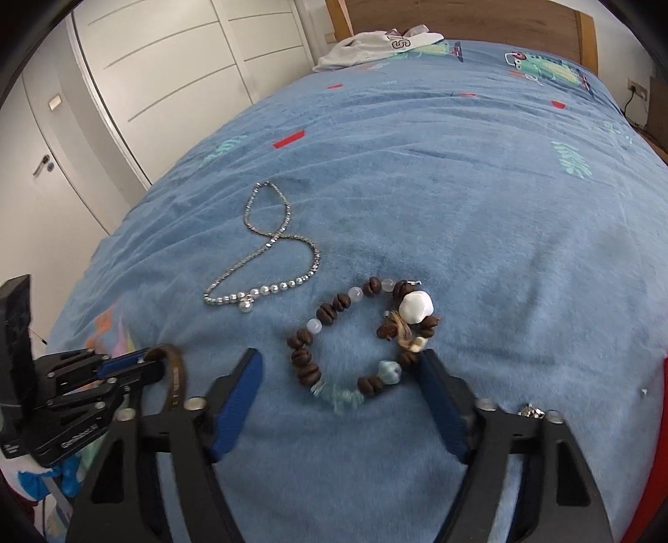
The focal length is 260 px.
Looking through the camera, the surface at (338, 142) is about 9.7 inches away.
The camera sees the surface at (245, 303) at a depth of 5.9 inches.
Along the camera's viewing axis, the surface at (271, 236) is 7.2 inches out.
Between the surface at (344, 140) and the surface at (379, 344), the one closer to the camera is the surface at (379, 344).
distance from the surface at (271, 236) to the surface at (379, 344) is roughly 4.5 inches
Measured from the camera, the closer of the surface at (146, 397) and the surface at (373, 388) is the surface at (373, 388).
